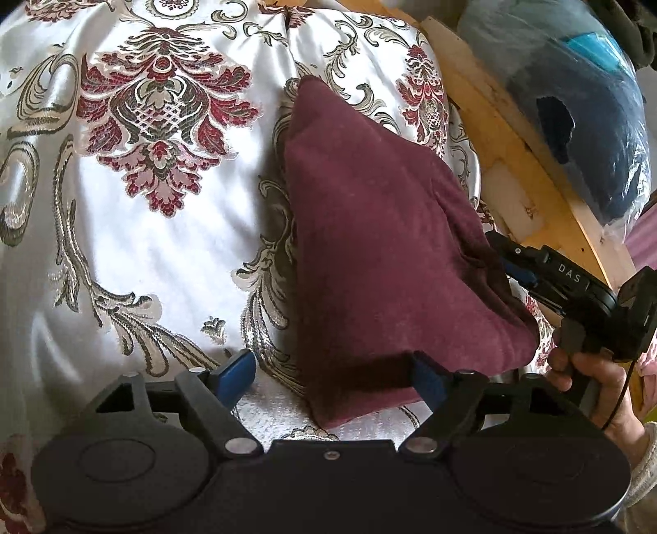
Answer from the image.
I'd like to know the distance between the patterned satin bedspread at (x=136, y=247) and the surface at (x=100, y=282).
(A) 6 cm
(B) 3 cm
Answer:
(B)
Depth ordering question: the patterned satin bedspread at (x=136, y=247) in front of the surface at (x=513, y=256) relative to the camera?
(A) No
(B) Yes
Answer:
(B)
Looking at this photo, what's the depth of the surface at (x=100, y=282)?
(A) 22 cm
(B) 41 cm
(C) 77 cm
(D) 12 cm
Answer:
(D)
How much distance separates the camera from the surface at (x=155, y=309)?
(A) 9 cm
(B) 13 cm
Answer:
(B)
